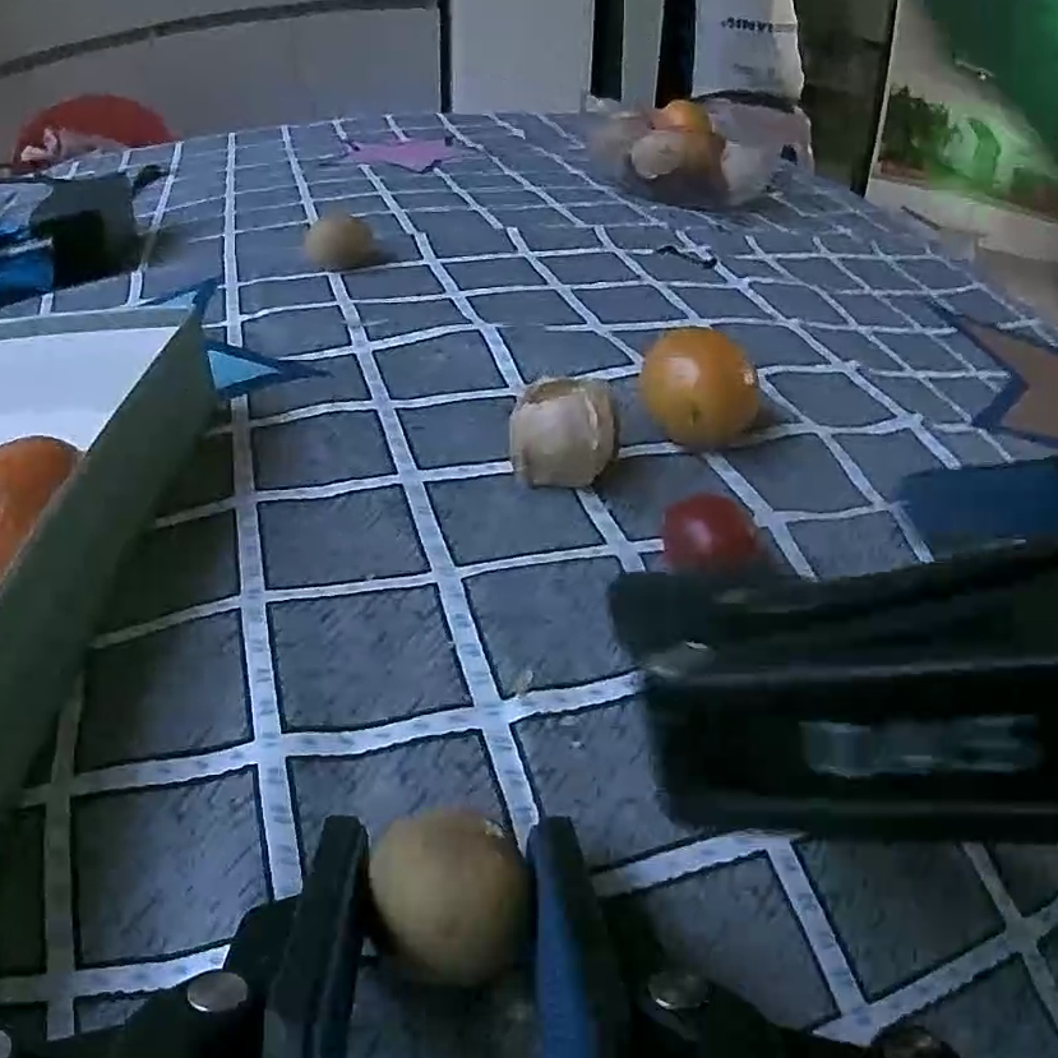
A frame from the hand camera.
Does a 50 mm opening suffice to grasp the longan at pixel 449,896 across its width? yep
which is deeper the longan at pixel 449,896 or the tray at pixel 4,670 tray
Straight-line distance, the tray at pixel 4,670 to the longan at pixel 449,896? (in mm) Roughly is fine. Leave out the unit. 87
